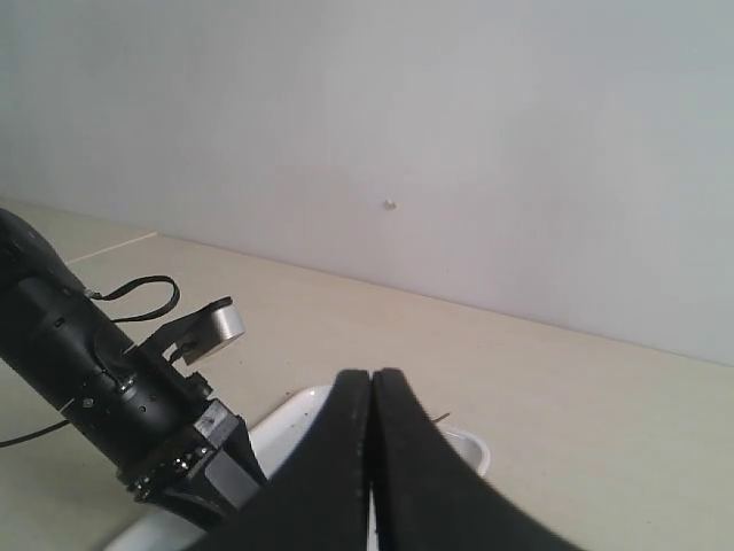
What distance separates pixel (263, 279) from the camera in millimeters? About 861mm from the camera.
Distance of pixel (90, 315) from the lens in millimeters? Maybe 358mm.
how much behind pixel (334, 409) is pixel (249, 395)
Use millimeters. Around 481mm deeper.
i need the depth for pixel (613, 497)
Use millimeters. It's roughly 438mm from the lens.
